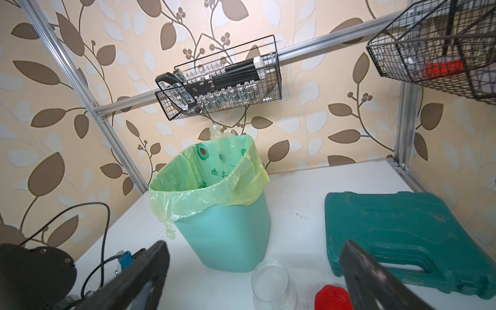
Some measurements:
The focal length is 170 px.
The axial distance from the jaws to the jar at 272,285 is 9.6 cm.
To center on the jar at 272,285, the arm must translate right.
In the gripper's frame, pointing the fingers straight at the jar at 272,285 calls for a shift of 3.2 cm right and 21.3 cm down.
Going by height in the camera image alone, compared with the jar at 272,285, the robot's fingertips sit higher.
